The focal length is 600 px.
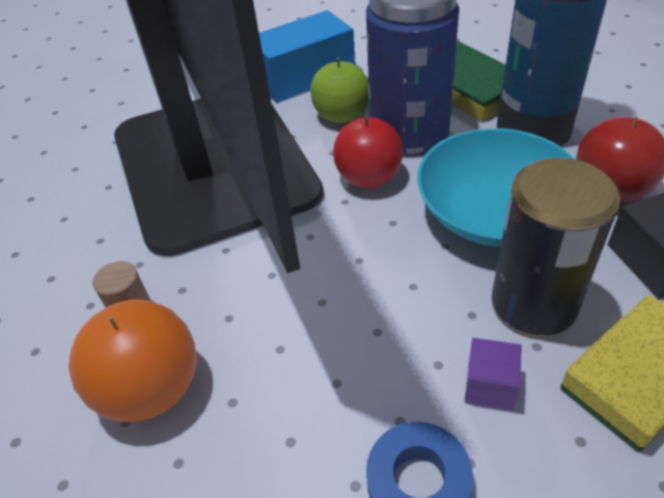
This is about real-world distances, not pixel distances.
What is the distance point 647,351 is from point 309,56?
0.452 metres

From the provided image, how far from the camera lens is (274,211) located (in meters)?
0.300

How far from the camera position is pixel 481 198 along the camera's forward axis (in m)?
0.544

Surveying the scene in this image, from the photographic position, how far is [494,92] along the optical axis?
61.8 centimetres

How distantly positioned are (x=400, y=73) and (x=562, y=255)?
0.238 metres

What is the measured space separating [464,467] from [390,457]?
0.045 metres

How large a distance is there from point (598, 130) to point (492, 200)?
0.348ft

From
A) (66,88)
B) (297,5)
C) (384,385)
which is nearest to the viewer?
(384,385)

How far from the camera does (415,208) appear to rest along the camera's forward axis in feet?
1.798

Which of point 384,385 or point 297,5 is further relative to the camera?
point 297,5

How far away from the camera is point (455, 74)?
0.647 meters

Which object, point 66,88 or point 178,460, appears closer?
point 178,460

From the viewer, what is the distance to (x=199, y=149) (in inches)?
22.19

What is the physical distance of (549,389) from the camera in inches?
16.33

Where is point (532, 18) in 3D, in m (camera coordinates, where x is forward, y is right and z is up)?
(0.503, 0.170, 0.195)

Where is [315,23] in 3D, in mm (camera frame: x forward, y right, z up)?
(683, -18, 256)

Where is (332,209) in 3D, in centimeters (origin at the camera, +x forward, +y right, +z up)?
(55.6, 0.1, 3.7)

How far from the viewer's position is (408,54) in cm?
51.5

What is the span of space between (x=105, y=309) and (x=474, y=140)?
35.2 cm

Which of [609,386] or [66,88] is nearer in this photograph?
[609,386]

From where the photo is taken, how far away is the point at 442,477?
380 millimetres

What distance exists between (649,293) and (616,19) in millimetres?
452

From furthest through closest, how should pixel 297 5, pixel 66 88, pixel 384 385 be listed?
1. pixel 297 5
2. pixel 66 88
3. pixel 384 385
